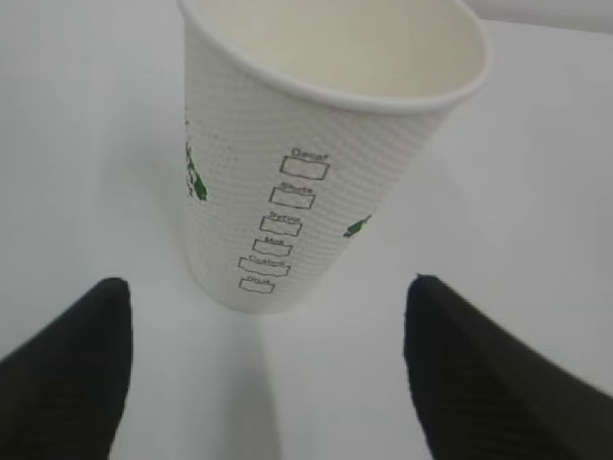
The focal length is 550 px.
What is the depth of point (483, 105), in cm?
35.1
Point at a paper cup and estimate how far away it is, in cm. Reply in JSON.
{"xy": [331, 56], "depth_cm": 20.1}
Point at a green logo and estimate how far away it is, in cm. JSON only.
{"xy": [195, 182], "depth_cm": 17.8}
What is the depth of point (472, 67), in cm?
14.9
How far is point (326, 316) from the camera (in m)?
0.22
